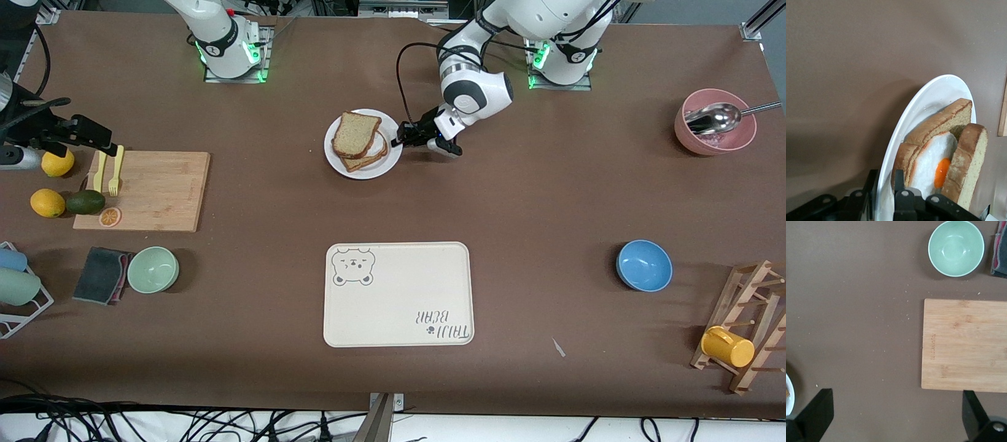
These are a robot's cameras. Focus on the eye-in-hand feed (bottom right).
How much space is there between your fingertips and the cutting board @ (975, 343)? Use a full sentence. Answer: The straight-line distance between the gripper tips and the cutting board @ (975, 343) is 0.42 meters.
